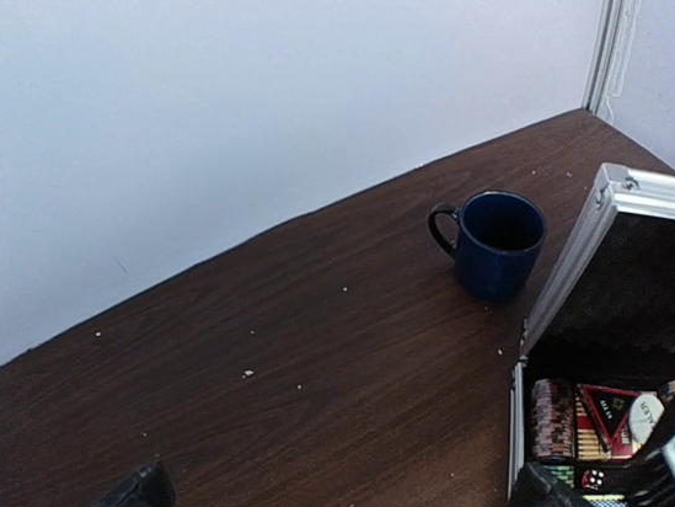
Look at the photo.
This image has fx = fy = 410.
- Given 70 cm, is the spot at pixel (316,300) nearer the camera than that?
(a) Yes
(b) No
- a
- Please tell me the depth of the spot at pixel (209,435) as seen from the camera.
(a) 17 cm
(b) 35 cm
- b
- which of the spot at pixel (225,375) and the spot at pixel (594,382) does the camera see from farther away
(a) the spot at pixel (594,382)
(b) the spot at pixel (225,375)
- b
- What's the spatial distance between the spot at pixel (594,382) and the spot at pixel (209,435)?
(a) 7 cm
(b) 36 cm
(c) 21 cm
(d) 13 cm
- b
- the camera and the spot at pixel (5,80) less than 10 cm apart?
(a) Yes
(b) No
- b
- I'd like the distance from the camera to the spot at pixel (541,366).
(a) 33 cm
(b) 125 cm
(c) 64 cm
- a
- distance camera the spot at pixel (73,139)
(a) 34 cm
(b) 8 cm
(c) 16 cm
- a
